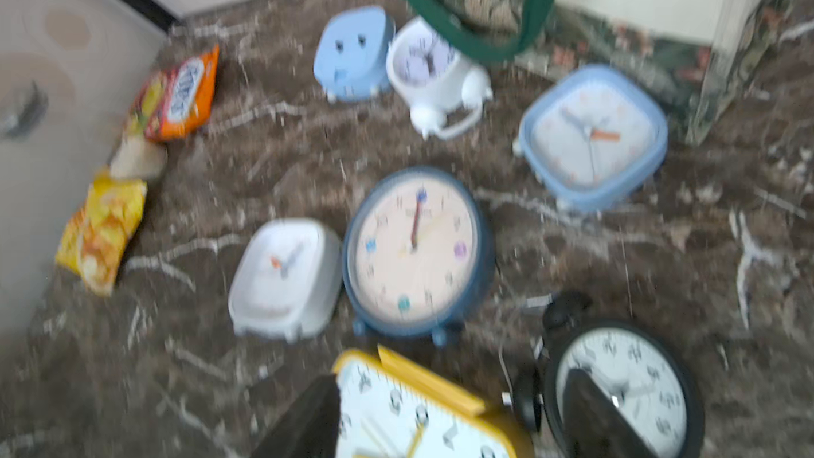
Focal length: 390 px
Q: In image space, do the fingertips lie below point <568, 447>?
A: no
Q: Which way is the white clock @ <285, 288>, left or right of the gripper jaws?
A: left
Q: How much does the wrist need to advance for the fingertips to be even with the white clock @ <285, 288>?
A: 19.6 cm
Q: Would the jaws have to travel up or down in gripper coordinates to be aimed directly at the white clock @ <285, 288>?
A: down
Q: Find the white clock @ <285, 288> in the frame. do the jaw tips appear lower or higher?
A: lower
